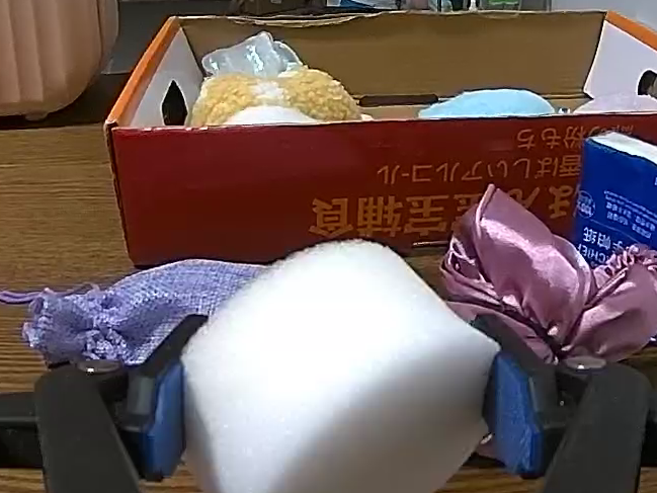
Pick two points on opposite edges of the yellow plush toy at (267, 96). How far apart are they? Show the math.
Actual size: about 9.0 cm
Edge pixels: (196, 99), (348, 93)
Size in pixels = sqrt((348 - 196)^2 + (99 - 93)^2) = 152 px
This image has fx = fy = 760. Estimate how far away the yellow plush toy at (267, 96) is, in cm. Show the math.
Distance from the camera = focal length * actual size / size in pixels = 760 * 9.0 / 152 = 45.0 cm
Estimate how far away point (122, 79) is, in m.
0.63
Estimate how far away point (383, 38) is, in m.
0.55
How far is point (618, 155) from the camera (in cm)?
28.3
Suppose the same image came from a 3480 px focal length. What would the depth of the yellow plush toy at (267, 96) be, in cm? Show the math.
Distance from the camera = focal length * actual size / size in pixels = 3480 * 9.0 / 152 = 206.1 cm
